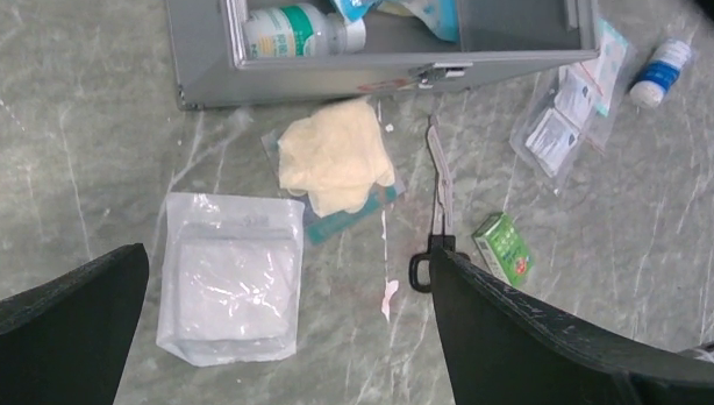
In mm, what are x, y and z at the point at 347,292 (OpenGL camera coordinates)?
(-8, -68, -381)

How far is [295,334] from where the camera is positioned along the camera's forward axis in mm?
355

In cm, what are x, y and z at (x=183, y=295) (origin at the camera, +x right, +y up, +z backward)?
(-11.2, -5.9, -31.3)

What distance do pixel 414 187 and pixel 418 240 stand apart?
0.043m

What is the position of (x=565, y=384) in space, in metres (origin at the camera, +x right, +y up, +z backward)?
(0.030, -0.026, -0.076)

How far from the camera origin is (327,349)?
1.223 feet

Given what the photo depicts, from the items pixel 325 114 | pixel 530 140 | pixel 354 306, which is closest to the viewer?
pixel 325 114

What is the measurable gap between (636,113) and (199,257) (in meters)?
0.493

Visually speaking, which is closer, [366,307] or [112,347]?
[112,347]

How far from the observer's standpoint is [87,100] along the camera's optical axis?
0.284 meters

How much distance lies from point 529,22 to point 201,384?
342 mm

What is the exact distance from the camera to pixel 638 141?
573 mm

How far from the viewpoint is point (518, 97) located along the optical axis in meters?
0.474

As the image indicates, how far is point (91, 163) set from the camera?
11.25 inches

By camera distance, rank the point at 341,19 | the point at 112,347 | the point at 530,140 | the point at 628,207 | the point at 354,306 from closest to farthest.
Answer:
the point at 112,347 → the point at 341,19 → the point at 354,306 → the point at 530,140 → the point at 628,207

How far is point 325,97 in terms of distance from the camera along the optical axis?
1.151 ft

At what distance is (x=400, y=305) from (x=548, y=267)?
174mm

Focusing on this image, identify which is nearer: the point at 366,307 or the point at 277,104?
the point at 277,104

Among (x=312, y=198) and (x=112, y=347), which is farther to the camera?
(x=312, y=198)

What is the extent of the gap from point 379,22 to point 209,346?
270mm

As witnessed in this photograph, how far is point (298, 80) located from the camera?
267 mm

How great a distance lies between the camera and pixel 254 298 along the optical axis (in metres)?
0.334

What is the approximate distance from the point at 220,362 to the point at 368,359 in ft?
0.391
